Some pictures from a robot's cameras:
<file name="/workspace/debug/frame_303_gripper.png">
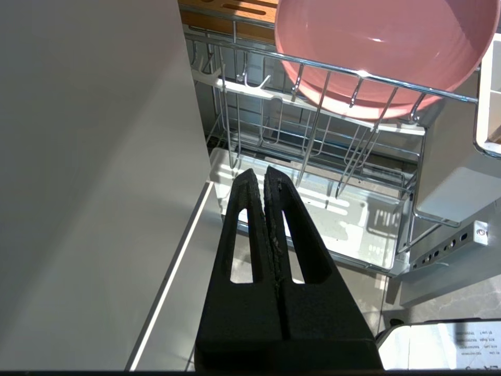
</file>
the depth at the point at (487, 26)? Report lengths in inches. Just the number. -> 12.9
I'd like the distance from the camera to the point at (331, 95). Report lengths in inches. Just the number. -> 16.5
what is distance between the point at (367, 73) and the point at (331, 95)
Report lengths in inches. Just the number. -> 2.1
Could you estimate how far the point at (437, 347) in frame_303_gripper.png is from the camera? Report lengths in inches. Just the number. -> 20.9
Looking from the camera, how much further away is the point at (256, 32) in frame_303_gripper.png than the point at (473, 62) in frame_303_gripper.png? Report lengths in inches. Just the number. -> 3.6
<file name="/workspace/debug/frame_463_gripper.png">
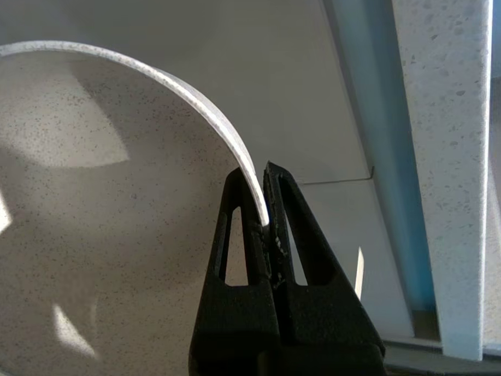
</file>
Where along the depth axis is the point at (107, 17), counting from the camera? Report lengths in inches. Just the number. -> 9.3
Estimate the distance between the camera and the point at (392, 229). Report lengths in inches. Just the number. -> 12.3
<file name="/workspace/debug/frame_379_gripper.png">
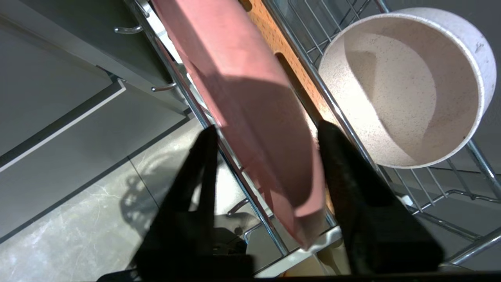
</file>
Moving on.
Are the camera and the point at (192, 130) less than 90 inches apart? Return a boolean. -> True
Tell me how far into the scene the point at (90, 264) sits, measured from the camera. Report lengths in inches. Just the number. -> 38.4
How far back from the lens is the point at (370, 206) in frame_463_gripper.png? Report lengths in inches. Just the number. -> 11.8
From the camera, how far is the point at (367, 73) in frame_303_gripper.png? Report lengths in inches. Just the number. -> 14.9
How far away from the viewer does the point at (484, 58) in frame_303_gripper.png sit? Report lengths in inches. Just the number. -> 14.3
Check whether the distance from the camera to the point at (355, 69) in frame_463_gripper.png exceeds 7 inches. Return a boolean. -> True
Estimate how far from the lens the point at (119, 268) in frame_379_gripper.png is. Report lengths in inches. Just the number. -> 37.8
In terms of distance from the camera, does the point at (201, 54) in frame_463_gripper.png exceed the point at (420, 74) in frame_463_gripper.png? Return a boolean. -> True
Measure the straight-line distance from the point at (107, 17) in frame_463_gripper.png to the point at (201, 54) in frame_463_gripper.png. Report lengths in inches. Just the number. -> 2.7
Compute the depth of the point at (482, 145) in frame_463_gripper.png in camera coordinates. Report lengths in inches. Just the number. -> 8.9
